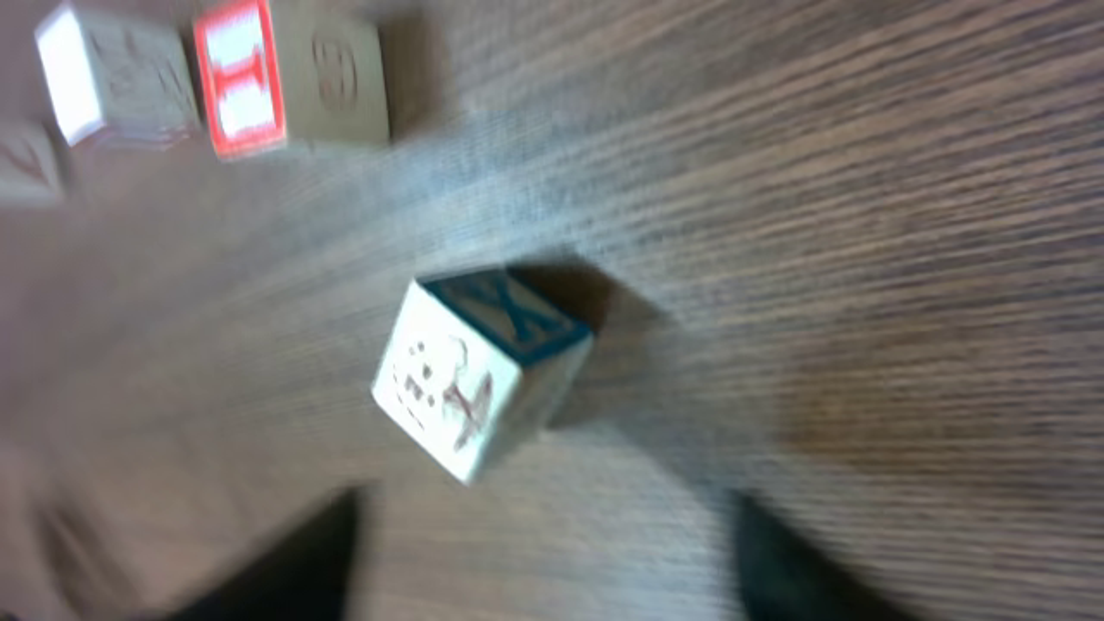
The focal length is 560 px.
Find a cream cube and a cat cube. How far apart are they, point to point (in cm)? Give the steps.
Cream cube: at (28, 157), depth ≈ 24.8 cm
Cat cube: at (112, 54), depth ≈ 16.7 cm
Offset across the image ≈ 10.1 cm
Depth offset = 24.8 − 16.7 = 8.1 cm
Distance = √(offset across the image² + depth offset²) = √(10.1² + 8.1²) = 12.9 cm
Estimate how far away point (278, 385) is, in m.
0.19
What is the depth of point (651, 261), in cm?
11.3
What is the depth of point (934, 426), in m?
0.09
